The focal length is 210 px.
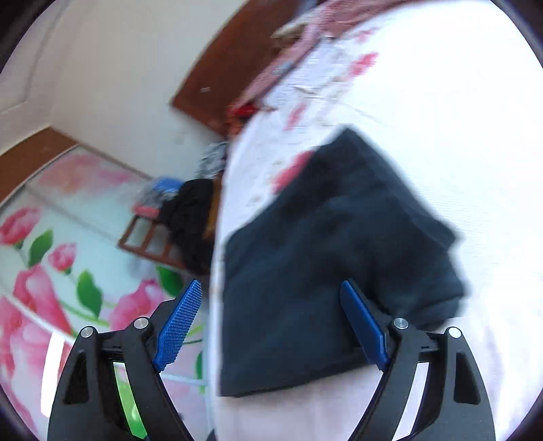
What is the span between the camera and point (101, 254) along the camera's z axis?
1071 mm

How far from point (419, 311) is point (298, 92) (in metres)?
0.633

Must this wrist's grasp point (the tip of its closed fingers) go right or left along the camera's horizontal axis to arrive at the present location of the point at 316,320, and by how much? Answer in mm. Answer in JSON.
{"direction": "right", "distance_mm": 28}

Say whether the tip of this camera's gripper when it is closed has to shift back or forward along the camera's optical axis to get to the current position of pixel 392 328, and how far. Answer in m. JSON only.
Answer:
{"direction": "back", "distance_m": 0.064}

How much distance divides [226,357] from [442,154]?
0.978 feet

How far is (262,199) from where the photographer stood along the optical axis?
0.418 meters

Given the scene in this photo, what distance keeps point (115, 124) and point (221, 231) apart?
1.914 meters

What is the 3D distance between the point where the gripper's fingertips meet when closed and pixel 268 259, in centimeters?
7.1

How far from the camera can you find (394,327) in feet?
0.214

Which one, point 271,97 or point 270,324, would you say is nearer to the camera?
point 270,324

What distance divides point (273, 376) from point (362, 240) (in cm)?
12.3

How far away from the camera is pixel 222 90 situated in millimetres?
1447

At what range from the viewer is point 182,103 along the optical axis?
1477mm

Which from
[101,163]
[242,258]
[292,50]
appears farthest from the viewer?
[101,163]

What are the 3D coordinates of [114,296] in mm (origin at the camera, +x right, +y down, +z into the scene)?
(-948, 421, 959)

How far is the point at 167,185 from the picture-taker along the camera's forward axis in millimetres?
1162

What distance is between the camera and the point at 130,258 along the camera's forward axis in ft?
4.008

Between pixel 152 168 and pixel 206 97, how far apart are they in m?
0.915

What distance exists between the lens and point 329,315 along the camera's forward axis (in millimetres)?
117

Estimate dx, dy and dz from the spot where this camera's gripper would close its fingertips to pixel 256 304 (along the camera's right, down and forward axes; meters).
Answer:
(-0.015, 0.038, 0.062)

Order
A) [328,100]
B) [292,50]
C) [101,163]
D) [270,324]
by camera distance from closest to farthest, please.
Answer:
[270,324], [328,100], [292,50], [101,163]

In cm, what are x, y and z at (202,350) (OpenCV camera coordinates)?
(-41.8, 74.9, 105.8)

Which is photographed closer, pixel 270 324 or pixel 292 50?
pixel 270 324

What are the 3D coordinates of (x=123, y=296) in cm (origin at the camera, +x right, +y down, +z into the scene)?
(-90.6, 42.8, 99.9)

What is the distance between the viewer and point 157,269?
1.311 m

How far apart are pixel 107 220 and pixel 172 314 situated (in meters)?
1.713

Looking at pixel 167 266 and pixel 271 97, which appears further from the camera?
pixel 167 266
